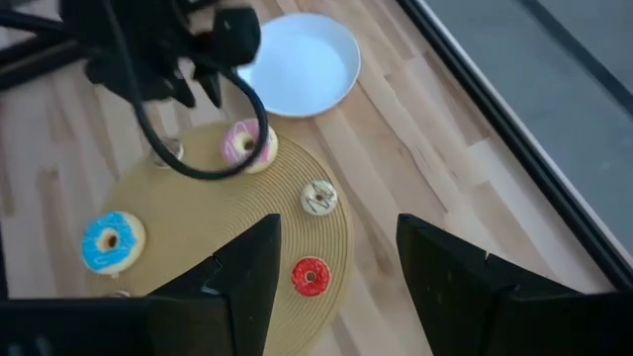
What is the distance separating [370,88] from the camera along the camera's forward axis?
0.510 meters

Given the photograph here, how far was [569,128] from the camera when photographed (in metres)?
1.375

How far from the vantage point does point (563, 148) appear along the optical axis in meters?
1.346

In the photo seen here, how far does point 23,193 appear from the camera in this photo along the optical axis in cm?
49.2

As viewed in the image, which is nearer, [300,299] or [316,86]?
[300,299]

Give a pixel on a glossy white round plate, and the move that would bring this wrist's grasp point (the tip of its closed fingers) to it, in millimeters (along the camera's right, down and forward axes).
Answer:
[308,63], offset (-22, -205, 423)

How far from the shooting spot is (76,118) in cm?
53.1

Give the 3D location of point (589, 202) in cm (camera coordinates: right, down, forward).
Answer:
(108.9, 10.1, 126.3)

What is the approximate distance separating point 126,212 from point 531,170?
1.900ft

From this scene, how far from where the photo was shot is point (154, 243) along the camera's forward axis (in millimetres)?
449

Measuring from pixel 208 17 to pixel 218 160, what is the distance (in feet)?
0.940

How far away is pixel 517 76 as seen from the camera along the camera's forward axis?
1.478 metres

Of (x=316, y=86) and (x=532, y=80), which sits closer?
(x=316, y=86)

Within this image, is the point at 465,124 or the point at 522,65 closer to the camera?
the point at 465,124

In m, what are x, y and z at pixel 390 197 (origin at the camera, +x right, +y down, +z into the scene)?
(0.105, 0.028, 0.451)

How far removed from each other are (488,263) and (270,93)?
1.589 feet

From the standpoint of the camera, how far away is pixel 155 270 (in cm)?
43.6

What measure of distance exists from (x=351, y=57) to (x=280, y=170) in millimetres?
217
